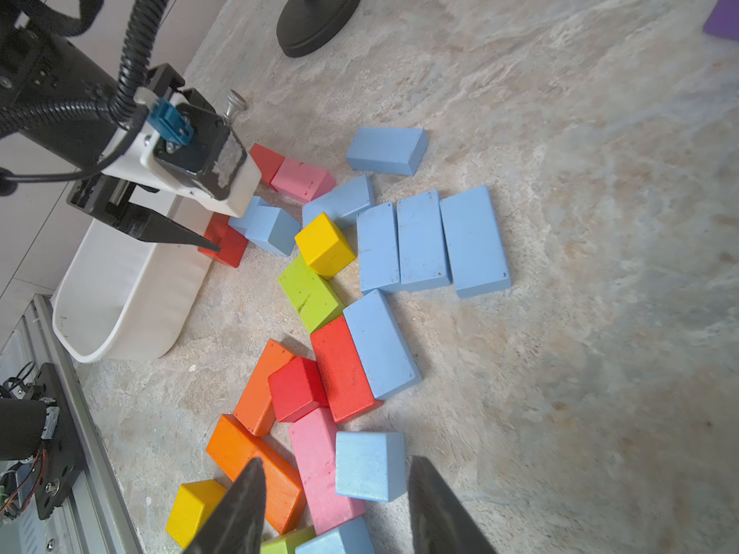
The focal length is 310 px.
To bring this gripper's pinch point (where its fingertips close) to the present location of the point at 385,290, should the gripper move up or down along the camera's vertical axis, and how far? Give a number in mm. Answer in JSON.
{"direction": "up", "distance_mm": 46}

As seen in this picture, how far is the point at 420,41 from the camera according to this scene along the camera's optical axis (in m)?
0.302

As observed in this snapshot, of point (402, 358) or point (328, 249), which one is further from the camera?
point (328, 249)

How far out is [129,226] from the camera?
0.210 meters

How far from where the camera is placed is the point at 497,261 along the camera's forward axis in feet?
0.614

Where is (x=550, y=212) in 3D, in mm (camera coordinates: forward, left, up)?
(200, -106, 35)

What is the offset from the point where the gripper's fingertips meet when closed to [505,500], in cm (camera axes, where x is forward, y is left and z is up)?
(6.5, -7.6, -4.8)

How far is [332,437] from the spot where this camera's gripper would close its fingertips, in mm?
106

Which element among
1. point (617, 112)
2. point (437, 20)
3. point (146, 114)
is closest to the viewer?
point (146, 114)

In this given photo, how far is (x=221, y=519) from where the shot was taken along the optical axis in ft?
0.208

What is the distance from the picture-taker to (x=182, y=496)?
0.651ft

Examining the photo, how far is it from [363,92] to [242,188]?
192mm

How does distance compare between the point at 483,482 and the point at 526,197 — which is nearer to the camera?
the point at 483,482

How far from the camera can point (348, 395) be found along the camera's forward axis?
7.62 inches

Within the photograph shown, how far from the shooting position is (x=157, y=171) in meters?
0.156

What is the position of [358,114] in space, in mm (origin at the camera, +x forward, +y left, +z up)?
(305, 13, 143)

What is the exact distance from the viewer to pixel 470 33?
27.8cm

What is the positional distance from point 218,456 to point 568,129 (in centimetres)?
31.7

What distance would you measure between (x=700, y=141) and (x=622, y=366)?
11.7cm

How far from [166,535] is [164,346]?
5.94 inches

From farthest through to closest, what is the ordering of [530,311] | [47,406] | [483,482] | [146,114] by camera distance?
[47,406] > [530,311] > [483,482] > [146,114]

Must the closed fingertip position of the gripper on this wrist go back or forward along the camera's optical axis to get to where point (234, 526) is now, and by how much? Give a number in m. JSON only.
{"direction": "back", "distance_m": 0.030}

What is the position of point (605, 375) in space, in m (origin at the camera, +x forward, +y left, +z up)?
(0.161, -0.112, -0.045)

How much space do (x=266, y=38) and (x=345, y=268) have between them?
0.391 metres

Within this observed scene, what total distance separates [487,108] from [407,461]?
0.765ft

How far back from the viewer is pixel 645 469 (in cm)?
14.4

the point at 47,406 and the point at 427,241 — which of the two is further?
the point at 47,406
